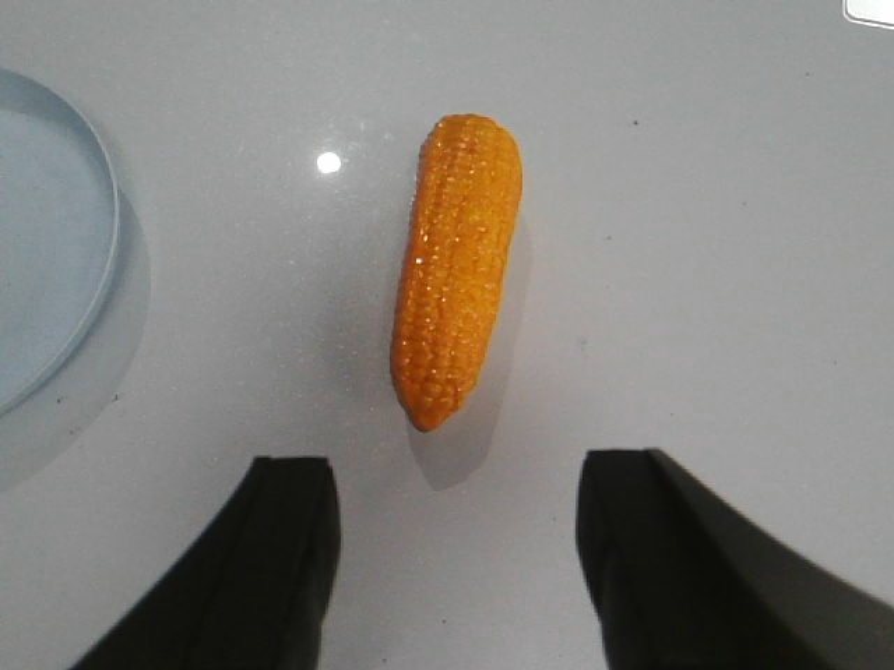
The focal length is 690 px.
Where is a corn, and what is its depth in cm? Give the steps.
Pixel: (470, 164)
Edges: (429, 428), (480, 116)
Size in the image = √((480 - 429)² + (428 - 116)²) = 316 px
Physical size ≈ 13.3 cm
Depth = focal length × physical size / size in the image = 690 × 13.3 / 316 = 29.0 cm
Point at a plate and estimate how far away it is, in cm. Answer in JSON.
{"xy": [57, 180], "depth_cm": 32.3}
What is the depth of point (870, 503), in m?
0.281
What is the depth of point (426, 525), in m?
0.276
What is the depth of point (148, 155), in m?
0.329
